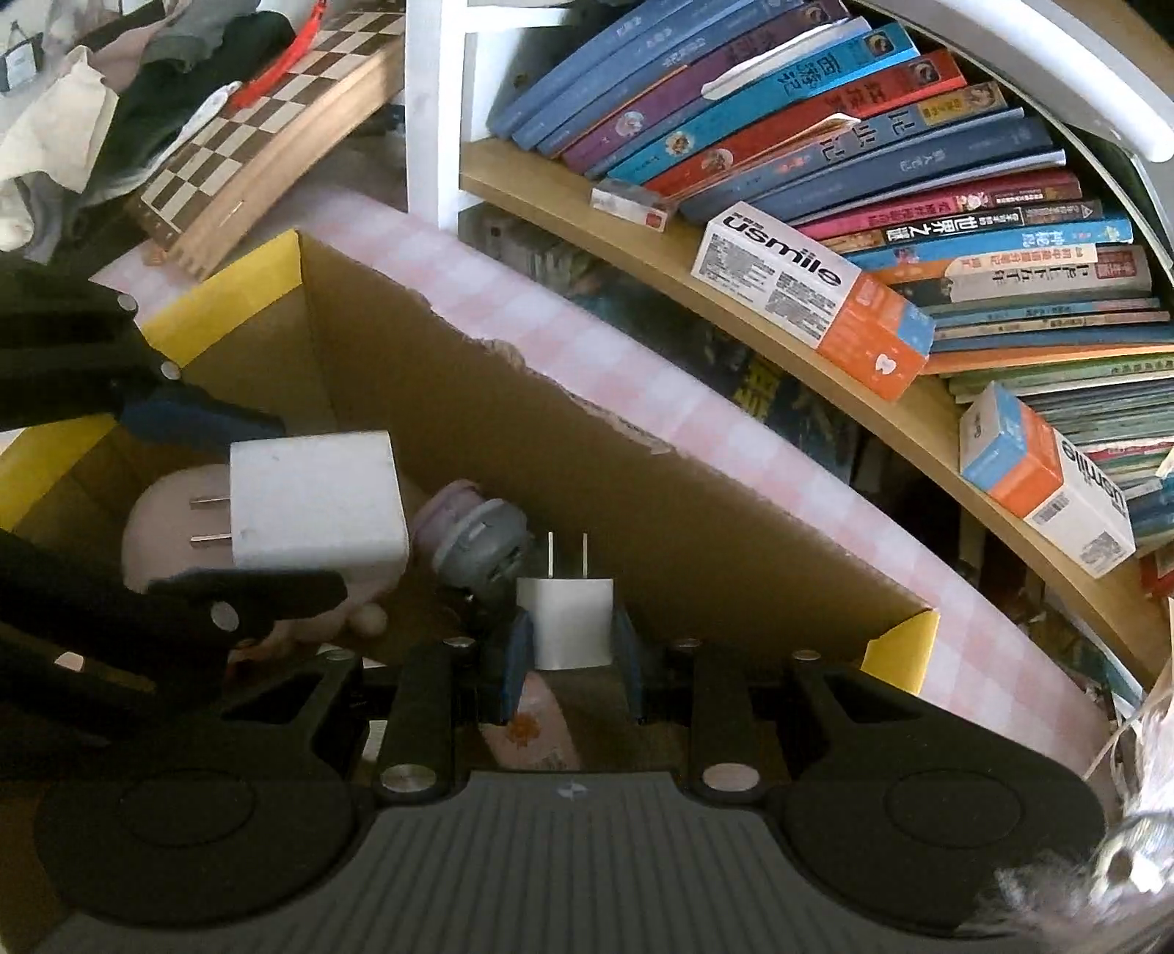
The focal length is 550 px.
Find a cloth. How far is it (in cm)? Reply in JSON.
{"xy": [734, 434], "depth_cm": 29.2}
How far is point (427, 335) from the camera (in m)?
0.15
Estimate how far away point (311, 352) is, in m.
0.20
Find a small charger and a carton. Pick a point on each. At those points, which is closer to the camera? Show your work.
Small charger: pixel (563, 621), depth ≈ 13.6 cm
Carton: pixel (815, 290), depth ≈ 26.2 cm
Compare the depths: 13.6 < 26.2
Closer to the camera: small charger
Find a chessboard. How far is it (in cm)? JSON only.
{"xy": [257, 147], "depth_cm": 27.8}
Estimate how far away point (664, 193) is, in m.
0.33
